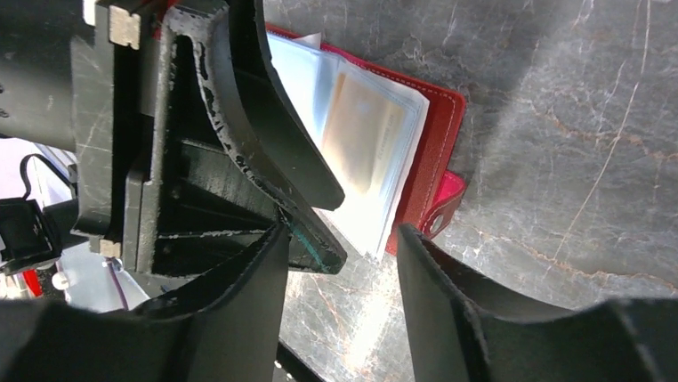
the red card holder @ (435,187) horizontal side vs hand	right
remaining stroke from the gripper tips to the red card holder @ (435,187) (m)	0.042
